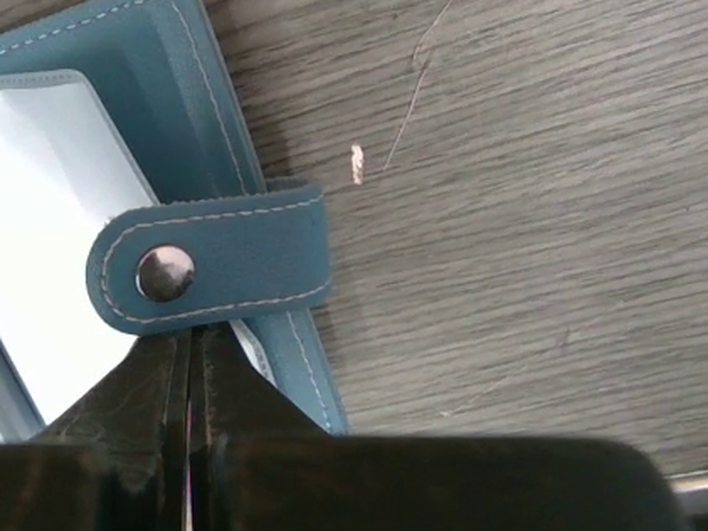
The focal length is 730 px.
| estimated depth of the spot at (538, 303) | 17 cm |
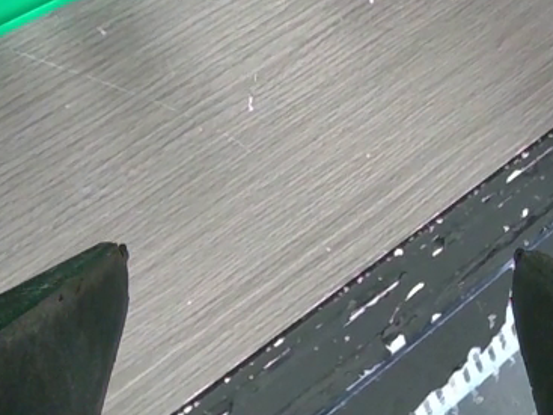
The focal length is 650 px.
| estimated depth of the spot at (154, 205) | 29 cm |
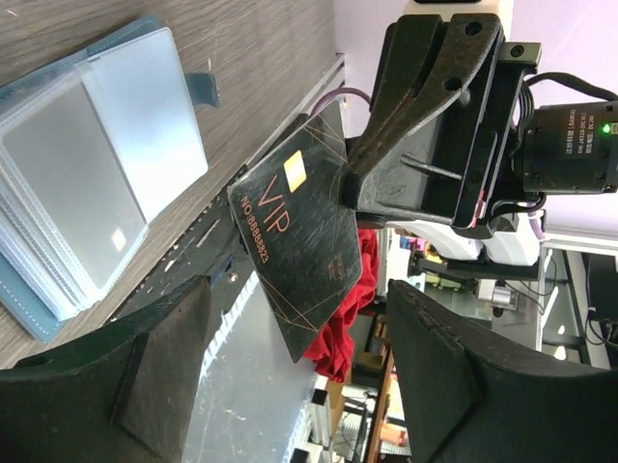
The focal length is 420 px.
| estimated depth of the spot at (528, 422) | 6 cm |
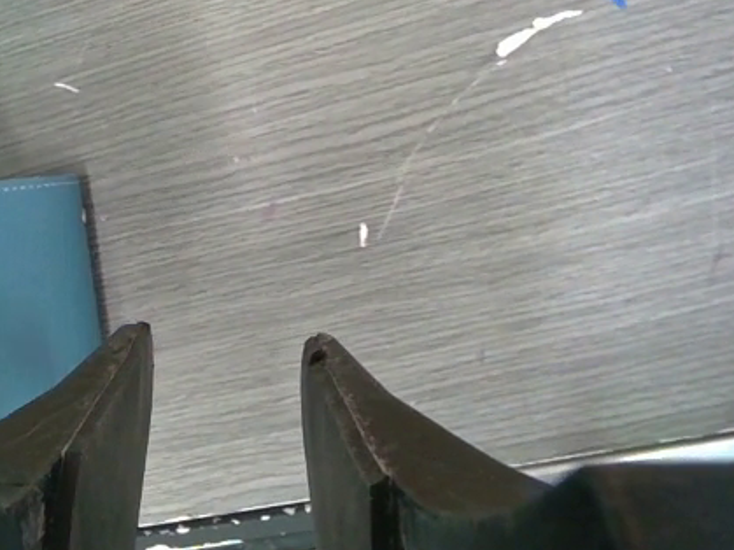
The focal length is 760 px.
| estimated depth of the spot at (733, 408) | 29 cm |
